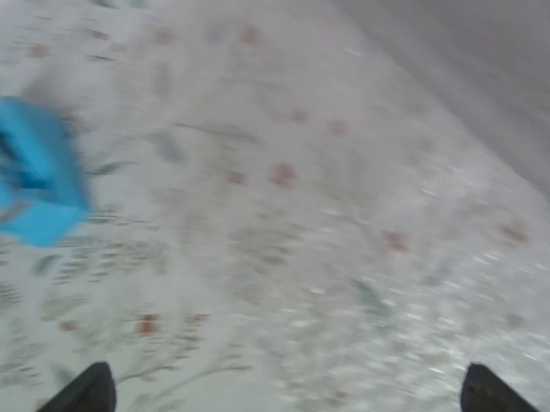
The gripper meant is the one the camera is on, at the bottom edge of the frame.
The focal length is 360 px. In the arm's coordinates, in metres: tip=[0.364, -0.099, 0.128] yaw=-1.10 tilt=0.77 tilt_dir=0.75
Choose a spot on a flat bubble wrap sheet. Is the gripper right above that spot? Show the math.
Flat bubble wrap sheet: pixel (444, 312)
Where the gripper would land: (343, 336)
Offset right in the picture ≈ 0.055 m
Offset up in the picture ≈ 0.013 m
Picture right, in the arm's axes = (cos(yaw), sin(yaw)) = (cos(-1.10), sin(-1.10)) = (0.454, -0.891)
Picture up, in the arm's axes = (-sin(yaw), cos(yaw)) = (0.891, 0.454)
Move = offset right × picture right + offset up × picture up = 0.055 × (0.454, -0.891) + 0.013 × (0.891, 0.454) = (0.037, -0.043) m
Target = tip + move = (0.364, -0.099) + (0.037, -0.043) = (0.401, -0.142) m
Distance to move = √(0.037² + (-0.043)²) = 0.057 m
Lined up (within 0.02 m)? 0.057 ≥ 0.02, so no
